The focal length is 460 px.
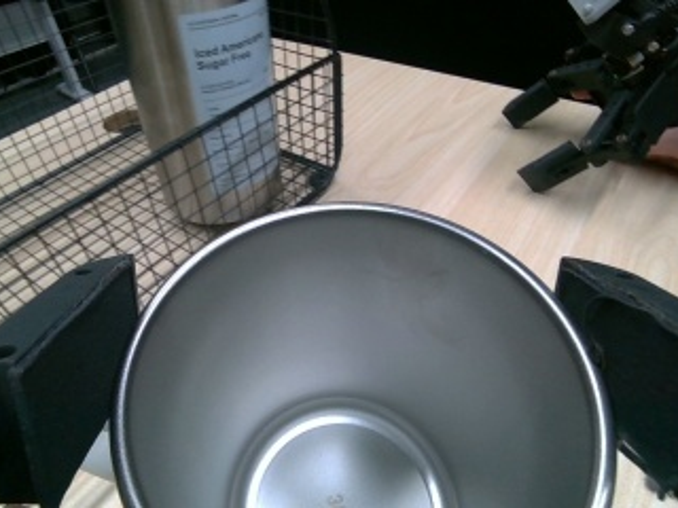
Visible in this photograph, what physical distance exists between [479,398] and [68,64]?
7.130 ft

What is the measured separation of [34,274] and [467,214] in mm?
300

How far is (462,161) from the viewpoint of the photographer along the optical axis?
38.3 centimetres

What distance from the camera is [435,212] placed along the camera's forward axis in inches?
13.21

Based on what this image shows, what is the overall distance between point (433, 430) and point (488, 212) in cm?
25.4

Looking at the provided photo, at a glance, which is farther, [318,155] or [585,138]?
[318,155]

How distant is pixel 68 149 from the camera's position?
40.8 cm

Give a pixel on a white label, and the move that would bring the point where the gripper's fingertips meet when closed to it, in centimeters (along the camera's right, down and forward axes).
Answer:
[227, 85], offset (-6.2, -10.0, 13.4)

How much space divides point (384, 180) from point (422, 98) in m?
0.15

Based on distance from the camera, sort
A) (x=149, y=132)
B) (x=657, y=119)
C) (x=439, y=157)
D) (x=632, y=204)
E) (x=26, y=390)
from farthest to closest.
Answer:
(x=439, y=157)
(x=632, y=204)
(x=657, y=119)
(x=149, y=132)
(x=26, y=390)

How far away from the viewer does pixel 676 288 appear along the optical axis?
0.933ft

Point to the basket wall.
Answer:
(312, 104)

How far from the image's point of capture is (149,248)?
30.5cm

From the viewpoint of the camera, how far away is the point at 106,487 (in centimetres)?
19.8

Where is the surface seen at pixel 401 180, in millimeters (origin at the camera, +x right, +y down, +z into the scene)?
(48, -57, 365)

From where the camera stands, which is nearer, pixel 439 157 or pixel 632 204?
pixel 632 204

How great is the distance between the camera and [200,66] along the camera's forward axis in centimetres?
23.5

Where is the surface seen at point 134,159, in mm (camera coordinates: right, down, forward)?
(-179, -83, 390)

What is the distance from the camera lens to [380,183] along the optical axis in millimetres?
363
